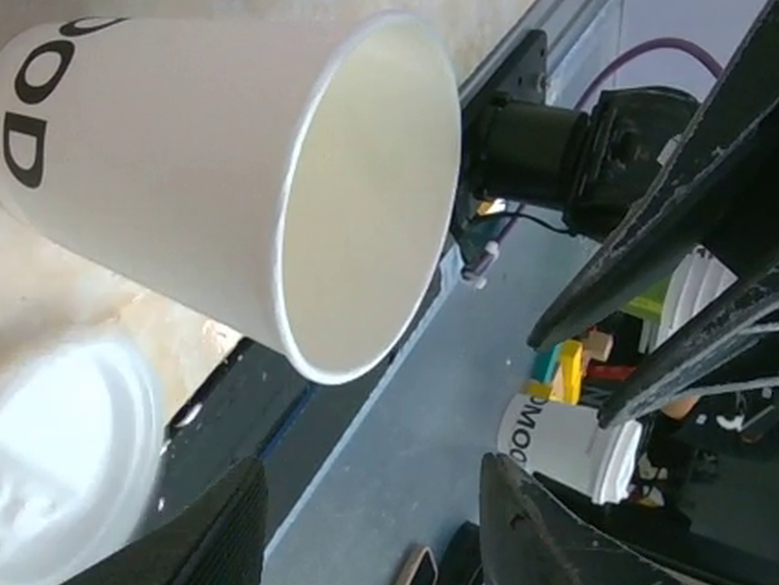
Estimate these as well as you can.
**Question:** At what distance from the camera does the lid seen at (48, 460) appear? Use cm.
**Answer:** about 27.5 cm

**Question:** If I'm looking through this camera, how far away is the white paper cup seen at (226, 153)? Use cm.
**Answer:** about 16.1 cm

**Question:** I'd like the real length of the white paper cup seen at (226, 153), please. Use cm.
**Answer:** about 12.6 cm

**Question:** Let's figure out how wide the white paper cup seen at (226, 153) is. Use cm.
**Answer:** about 6.9 cm

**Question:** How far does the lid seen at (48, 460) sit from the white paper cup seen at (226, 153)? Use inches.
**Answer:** about 6.3 in

